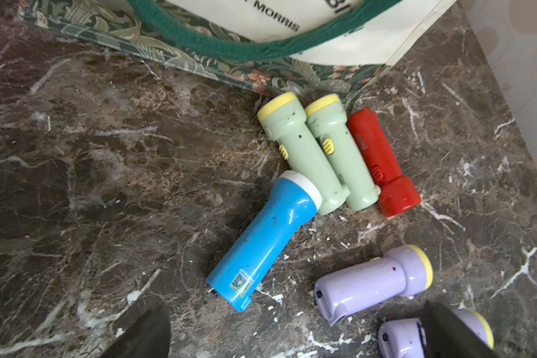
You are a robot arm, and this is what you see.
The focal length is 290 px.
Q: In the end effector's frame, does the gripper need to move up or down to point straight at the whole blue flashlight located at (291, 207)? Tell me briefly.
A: It's down in the gripper's frame.
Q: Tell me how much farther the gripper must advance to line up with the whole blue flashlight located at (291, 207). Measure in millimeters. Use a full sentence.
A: The fingertips would come level with the whole blue flashlight located at (291, 207) after a forward move of 150 mm.
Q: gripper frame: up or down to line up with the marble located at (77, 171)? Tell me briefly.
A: You'd move down.
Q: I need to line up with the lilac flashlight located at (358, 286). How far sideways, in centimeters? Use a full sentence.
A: The side-to-side move that centers the gripper on the lilac flashlight located at (358, 286) is 5.9 cm to the right.
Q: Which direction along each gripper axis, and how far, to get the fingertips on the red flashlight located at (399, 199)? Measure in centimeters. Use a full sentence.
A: The gripper should go 11.6 cm to the right, 9.9 cm down and 20.6 cm forward.
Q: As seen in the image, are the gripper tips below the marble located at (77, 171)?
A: Yes.
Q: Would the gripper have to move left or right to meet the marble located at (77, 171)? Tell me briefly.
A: The marble located at (77, 171) lies to the gripper's left.
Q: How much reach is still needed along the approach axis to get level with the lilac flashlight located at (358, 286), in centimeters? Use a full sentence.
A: Looking down the gripper's axis, the fingertips are behind the lilac flashlight located at (358, 286) by 12.7 cm.
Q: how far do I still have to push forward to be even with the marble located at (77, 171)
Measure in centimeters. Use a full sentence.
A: In the pointing direction, the distance still to close between the jaws and the marble located at (77, 171) is 14.2 cm.
